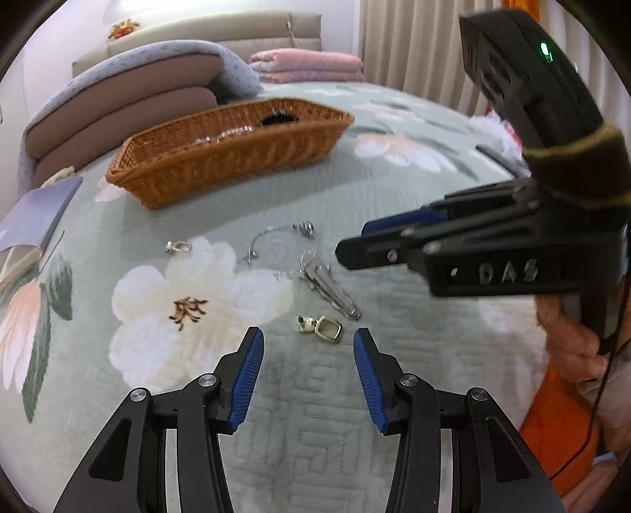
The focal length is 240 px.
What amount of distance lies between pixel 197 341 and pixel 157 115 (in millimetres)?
650

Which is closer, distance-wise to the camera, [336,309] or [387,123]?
[336,309]

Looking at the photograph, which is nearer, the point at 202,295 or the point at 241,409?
the point at 241,409

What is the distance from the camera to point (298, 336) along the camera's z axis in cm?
13.9

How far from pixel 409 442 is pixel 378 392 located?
0.02 metres

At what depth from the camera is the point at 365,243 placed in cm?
13.0

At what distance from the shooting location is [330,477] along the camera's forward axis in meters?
0.09

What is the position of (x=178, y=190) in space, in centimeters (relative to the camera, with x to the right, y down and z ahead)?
(-13.4, -8.1, 21.1)

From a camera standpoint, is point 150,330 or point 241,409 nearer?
point 241,409

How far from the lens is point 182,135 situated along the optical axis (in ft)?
0.93

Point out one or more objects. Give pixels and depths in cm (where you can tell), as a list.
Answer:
- silver hair clip (330, 290): 15.9 cm
- wicker basket (237, 158): 21.5 cm
- bed (394, 197): 23.6 cm
- small gold earring (320, 325): 14.3 cm
- thin wire bangle (282, 246)

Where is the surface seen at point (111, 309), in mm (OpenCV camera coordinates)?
(-154, 30, 141)

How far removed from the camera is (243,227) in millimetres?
199

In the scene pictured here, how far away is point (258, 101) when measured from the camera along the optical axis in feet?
1.03

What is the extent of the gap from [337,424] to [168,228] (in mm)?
211

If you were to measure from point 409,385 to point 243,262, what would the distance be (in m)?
0.14

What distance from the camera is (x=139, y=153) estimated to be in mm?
251

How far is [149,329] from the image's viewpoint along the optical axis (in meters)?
0.13
